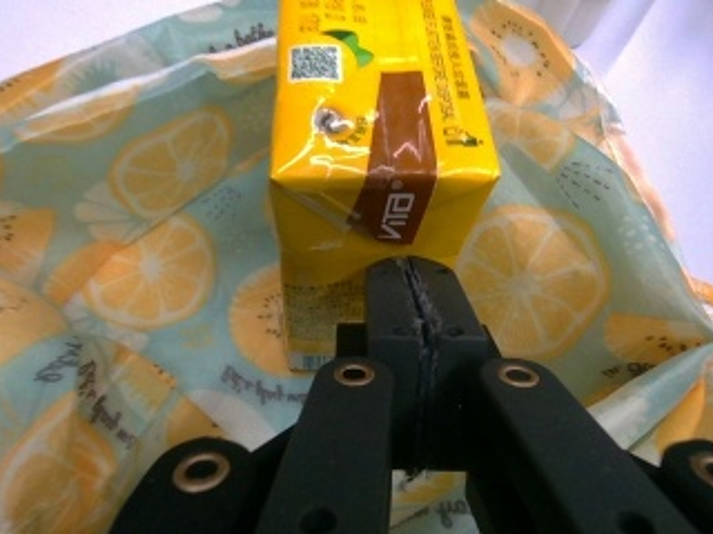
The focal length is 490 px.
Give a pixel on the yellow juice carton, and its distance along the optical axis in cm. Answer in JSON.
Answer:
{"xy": [382, 143], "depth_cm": 8.5}

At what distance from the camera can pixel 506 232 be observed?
0.147 metres

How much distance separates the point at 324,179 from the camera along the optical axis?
0.082 metres

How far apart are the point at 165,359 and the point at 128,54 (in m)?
0.100

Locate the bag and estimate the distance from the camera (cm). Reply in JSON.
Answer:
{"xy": [92, 290], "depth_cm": 17.7}

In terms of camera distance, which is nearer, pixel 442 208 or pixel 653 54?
pixel 442 208

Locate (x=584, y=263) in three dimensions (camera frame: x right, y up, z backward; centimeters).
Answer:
(6.3, 0.1, -13.2)

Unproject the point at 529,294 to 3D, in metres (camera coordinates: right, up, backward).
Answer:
(0.051, -0.008, -0.141)

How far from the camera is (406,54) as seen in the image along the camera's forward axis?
0.090 meters

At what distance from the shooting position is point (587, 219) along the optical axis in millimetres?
133

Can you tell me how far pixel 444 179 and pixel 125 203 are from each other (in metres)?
0.126

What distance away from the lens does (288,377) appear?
169 millimetres

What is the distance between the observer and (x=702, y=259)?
210 millimetres

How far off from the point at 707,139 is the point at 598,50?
0.077 m

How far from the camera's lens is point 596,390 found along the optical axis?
128 mm

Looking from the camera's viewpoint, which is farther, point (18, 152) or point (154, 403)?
point (154, 403)

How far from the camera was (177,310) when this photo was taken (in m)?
0.177

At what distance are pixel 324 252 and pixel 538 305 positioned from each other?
0.259 feet

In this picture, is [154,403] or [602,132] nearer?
[154,403]
